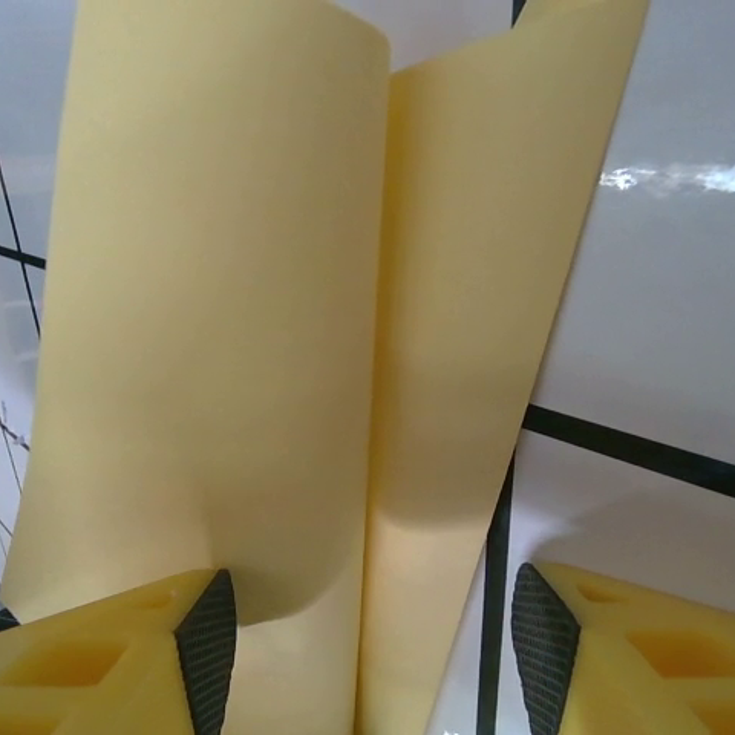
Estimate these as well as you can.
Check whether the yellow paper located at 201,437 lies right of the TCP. No.
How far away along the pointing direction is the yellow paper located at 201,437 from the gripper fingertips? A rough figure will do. Roughly 1cm.
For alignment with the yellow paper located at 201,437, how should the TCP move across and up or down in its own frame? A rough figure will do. Left 3cm / up 2cm.
